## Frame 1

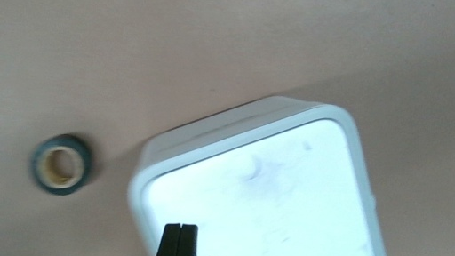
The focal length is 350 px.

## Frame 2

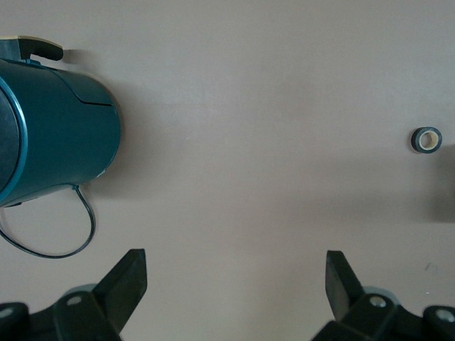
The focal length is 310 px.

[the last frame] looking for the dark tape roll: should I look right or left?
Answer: right
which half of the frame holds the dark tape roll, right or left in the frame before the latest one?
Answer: left
